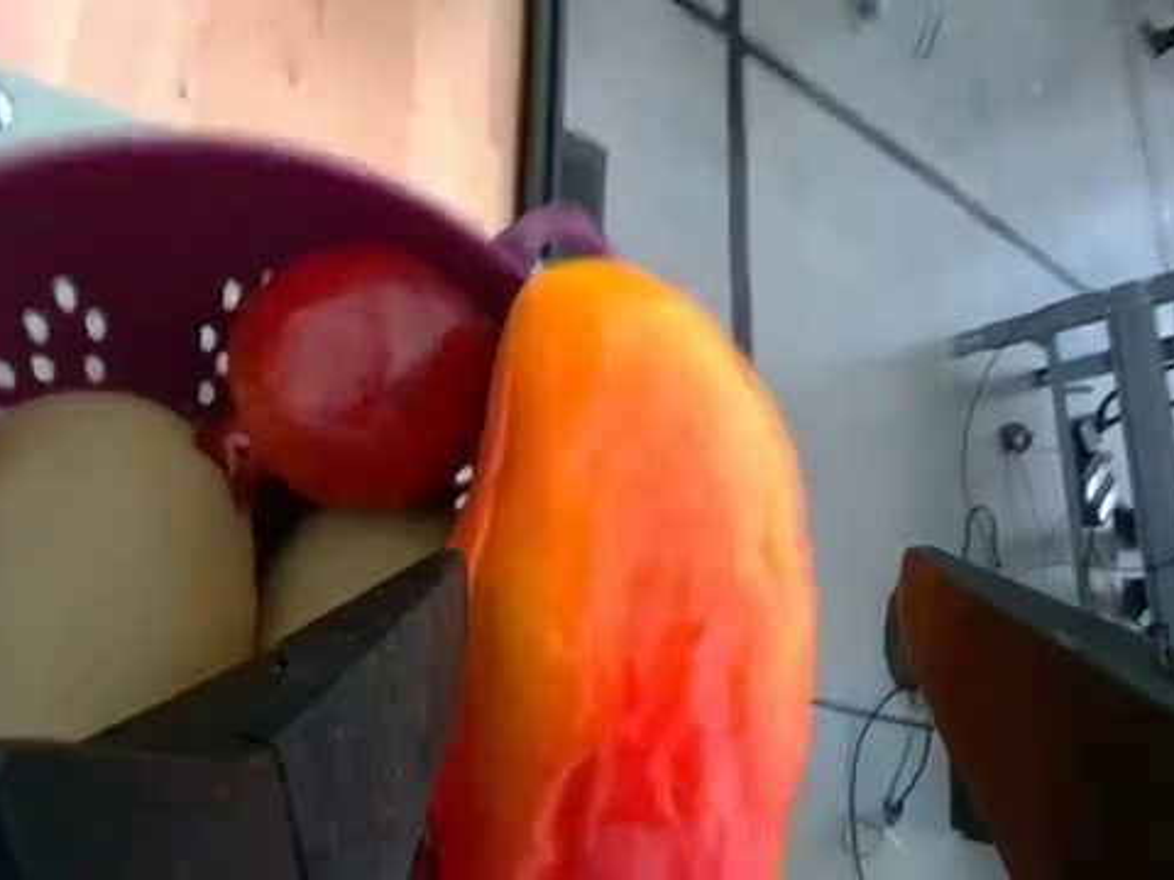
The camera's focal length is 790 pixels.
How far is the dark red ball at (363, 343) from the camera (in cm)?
13.9
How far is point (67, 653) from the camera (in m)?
0.108
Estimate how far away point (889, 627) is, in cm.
206.1
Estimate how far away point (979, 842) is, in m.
2.150
